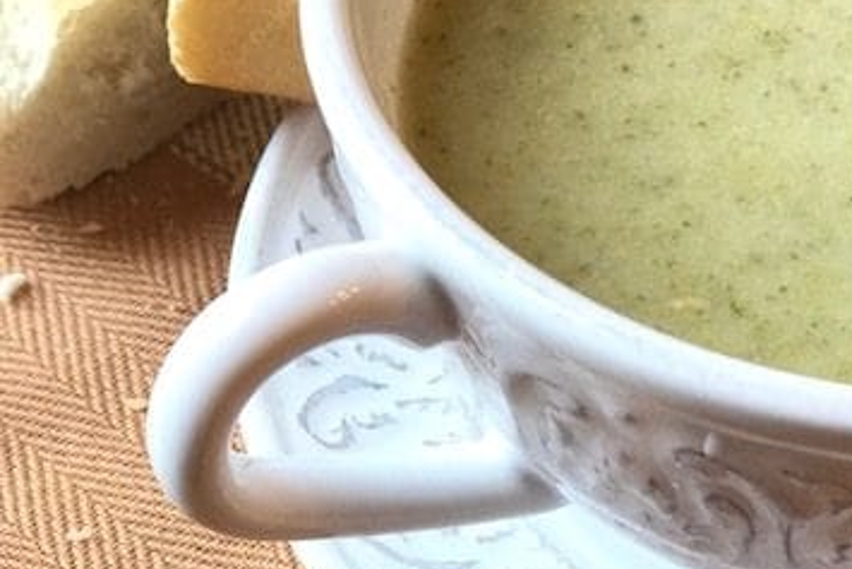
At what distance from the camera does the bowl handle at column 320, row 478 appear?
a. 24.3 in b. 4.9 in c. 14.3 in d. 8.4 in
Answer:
c
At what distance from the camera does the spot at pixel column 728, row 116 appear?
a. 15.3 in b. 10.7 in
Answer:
a
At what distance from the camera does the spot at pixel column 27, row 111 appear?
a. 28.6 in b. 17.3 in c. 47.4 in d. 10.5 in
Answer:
b
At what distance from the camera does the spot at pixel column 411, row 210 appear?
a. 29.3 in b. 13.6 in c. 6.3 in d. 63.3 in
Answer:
b
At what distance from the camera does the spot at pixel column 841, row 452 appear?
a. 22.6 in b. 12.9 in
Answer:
b
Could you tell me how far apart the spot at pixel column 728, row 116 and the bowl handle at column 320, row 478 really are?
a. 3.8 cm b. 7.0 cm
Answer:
b
